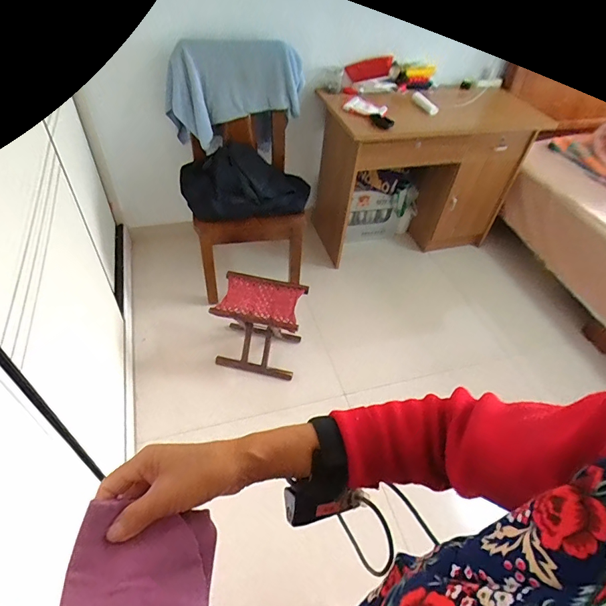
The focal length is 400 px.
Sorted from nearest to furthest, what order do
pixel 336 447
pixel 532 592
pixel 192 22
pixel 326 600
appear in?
pixel 532 592
pixel 336 447
pixel 326 600
pixel 192 22

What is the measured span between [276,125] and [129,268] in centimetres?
92.7

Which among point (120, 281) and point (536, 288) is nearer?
point (120, 281)

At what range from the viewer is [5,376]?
61.0 centimetres

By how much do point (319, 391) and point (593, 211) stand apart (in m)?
1.62

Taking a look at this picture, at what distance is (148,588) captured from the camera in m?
0.32

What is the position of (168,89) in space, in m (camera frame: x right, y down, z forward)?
(-0.527, -0.838, 1.571)

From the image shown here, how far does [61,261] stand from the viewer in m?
1.40

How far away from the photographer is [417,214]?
7.272 feet

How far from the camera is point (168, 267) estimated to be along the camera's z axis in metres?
1.76

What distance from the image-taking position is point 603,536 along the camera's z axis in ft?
0.59

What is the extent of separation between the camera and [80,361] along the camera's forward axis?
1.53 meters

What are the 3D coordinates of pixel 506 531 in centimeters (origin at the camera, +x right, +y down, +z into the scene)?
(11.9, 13.3, 23.3)

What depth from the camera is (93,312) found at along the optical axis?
4.899ft

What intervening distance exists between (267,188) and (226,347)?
684 millimetres

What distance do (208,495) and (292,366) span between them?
4.362 feet

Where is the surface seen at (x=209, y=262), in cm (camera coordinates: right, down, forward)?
(-40.4, -17.4, 171.8)

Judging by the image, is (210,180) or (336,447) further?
(210,180)

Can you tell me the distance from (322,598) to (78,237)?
1376 mm

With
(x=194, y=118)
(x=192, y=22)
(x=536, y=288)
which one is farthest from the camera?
(x=536, y=288)

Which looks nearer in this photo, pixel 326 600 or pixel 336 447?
pixel 336 447

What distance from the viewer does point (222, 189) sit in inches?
65.06

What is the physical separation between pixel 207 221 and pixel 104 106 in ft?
2.11
